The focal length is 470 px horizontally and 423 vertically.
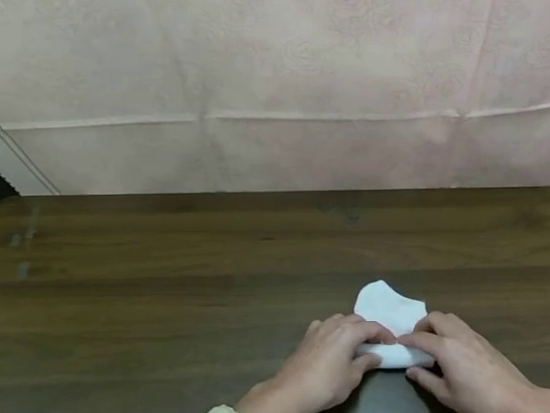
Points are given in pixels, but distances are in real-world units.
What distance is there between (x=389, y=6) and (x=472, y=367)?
40.0cm

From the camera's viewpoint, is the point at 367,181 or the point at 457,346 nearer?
the point at 457,346

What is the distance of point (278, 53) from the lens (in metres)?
0.539

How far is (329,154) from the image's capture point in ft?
2.160

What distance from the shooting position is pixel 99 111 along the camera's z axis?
62.3 centimetres

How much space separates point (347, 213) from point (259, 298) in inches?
7.71

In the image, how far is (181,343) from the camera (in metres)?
0.566

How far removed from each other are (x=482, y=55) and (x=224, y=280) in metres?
0.443

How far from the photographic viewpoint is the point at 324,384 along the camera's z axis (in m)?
0.413

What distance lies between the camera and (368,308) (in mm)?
535

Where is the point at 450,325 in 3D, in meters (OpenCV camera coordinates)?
(0.179, 0.134, 0.465)

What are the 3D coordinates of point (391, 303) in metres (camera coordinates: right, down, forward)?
(0.136, 0.124, 0.537)

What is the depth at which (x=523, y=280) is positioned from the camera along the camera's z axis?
22.81 inches

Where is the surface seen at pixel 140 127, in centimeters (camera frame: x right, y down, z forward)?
(-17.5, -11.6, 64.7)

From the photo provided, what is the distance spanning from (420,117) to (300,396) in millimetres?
393

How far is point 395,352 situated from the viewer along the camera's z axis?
503 millimetres

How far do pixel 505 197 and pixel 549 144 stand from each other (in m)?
0.115

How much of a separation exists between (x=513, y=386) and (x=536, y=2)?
1.432ft

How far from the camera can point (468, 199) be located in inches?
27.44
